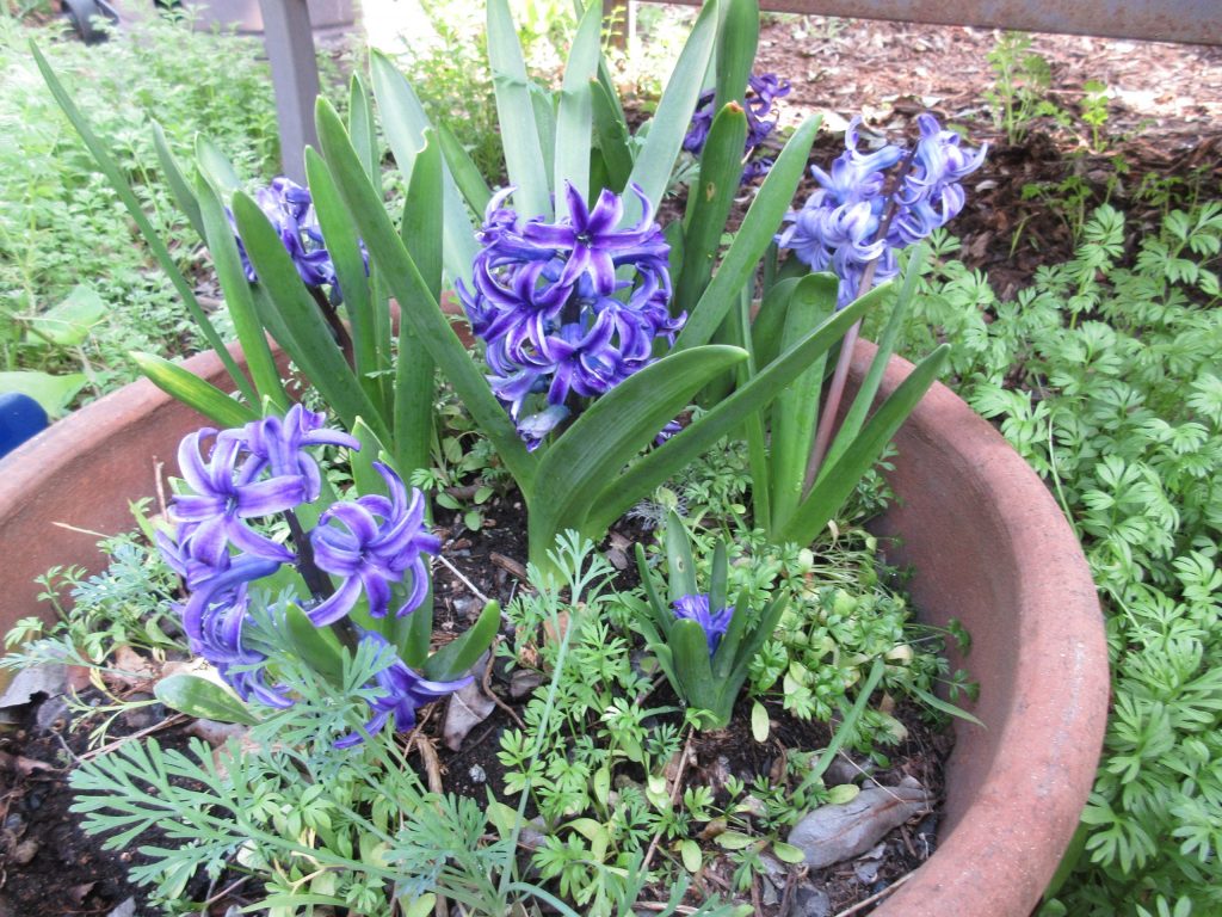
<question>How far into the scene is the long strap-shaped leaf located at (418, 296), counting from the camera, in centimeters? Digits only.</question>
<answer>42.6</answer>
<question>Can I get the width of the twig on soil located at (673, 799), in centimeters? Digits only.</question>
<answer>0.3</answer>
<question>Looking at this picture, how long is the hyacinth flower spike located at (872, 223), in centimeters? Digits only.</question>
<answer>17.4</answer>
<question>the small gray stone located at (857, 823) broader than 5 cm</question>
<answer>no</answer>
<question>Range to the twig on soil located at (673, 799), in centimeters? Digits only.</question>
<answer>44.8</answer>
